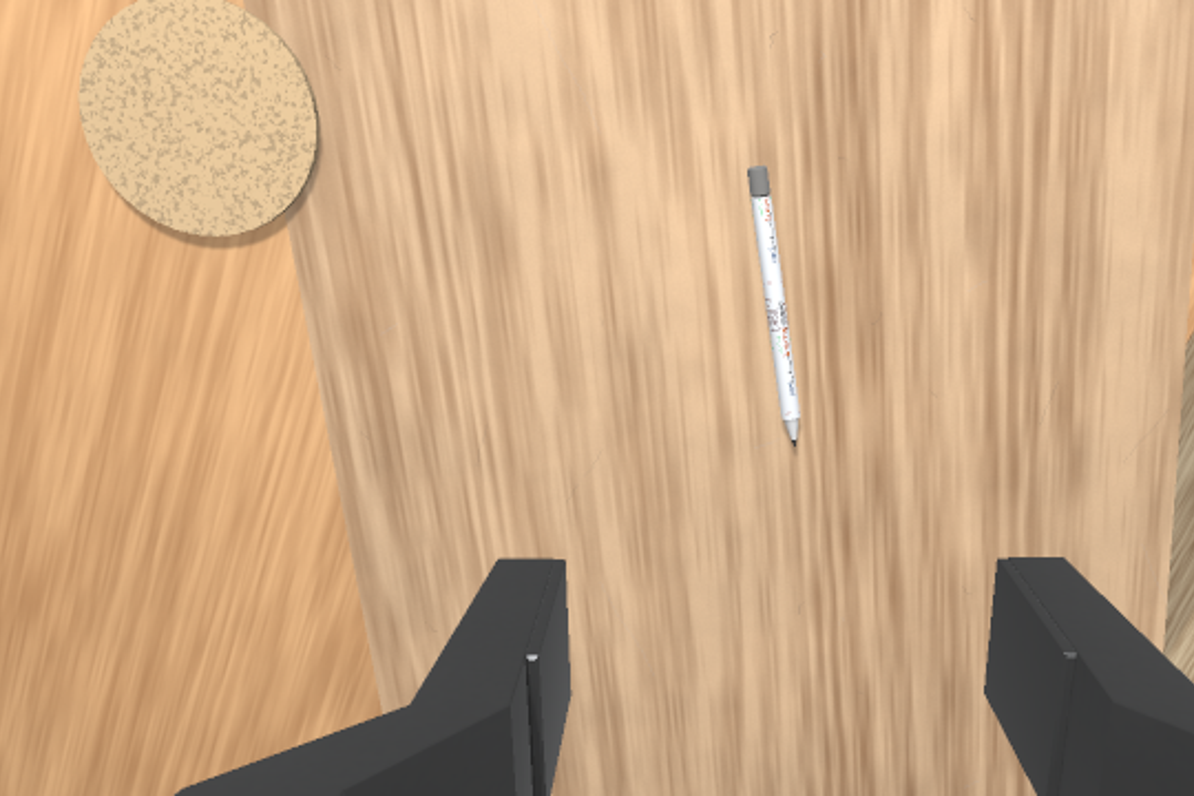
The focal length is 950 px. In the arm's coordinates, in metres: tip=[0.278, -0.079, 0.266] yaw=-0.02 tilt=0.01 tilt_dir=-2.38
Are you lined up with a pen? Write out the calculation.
Pen: at (774, 297)
Spot straight below the gripper: (715, 252)
Offset right in the image ≈ 0.024 m
Offset up in the image ≈ -0.018 m
Image right, in the arm's axes = (cos(yaw), sin(yaw)) = (cos(-0.02), sin(-0.02)) = (1.000, -0.020)
Image up, in the arm's axes = (-sin(yaw), cos(yaw)) = (0.020, 1.000)
Move = offset right × image right + offset up × image up = 0.024 × (1.000, -0.020) + (-0.018) × (0.020, 1.000) = (0.024, -0.018) m
New position = tip + move = (0.278, -0.079) + (0.024, -0.018) = (0.302, -0.097) m
Length of the move = √(0.024² + (-0.018)²) = 0.030 m
Lined up (within 0.02 m)? 0.030 ≥ 0.02, so no
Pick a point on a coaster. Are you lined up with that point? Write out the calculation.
Coaster: at (200, 116)
Spot straight below the gripper: (715, 252)
Offset right in the image ≈ -0.202 m
Offset up in the image ≈ 0.054 m
Image right, in the arm's axes = (cos(yaw), sin(yaw)) = (cos(-0.02), sin(-0.02)) = (1.000, -0.020)
Image up, in the arm's axes = (-sin(yaw), cos(yaw)) = (0.020, 1.000)
Move = offset right × image right + offset up × image up = -0.202 × (1.000, -0.020) + 0.054 × (0.020, 1.000) = (-0.201, 0.058) m
New position = tip + move = (0.278, -0.079) + (-0.201, 0.058) = (0.077, -0.021) m
Length of the move = √((-0.201)² + 0.058²) = 0.209 m
Lined up (within 0.02 m)? 0.209 ≥ 0.02, so no
